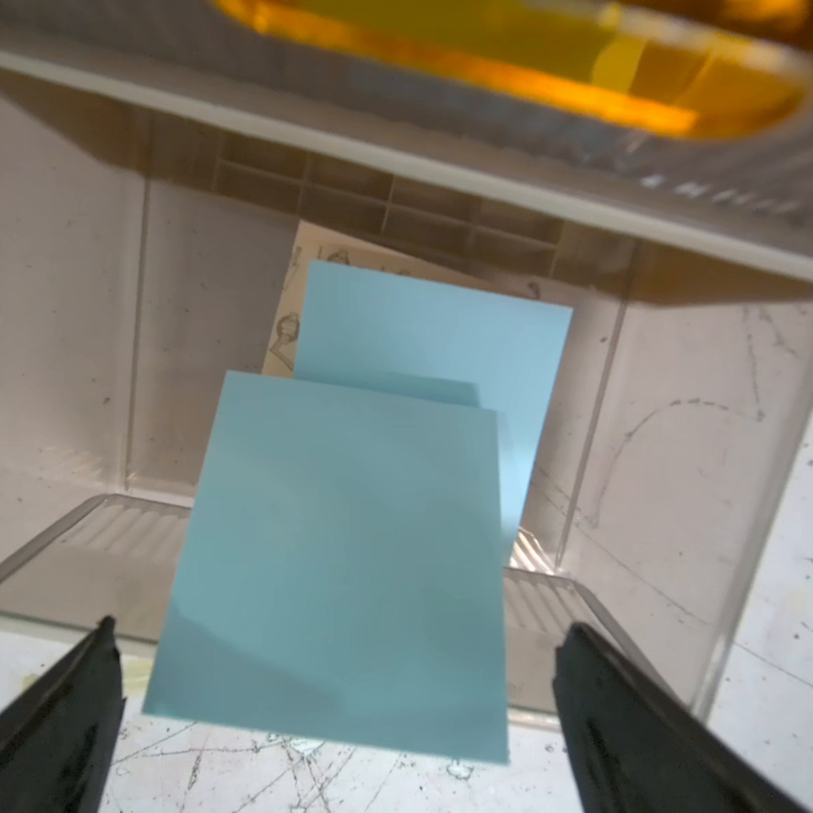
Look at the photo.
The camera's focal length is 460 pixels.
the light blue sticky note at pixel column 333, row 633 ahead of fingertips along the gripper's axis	0.6 cm.
